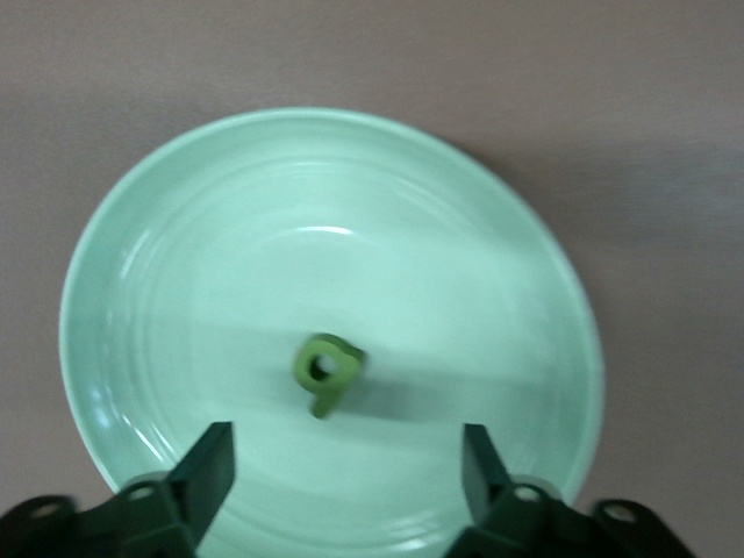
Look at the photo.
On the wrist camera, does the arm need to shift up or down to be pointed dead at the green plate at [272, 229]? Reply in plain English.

Nudge it up.

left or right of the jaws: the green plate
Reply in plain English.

Left, that's it.

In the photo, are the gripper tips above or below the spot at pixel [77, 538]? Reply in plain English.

In the photo, the gripper tips are above the spot at pixel [77, 538].

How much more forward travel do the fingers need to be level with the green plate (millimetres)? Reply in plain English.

Around 15 mm forward.

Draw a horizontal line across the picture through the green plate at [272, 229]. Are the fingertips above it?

No.

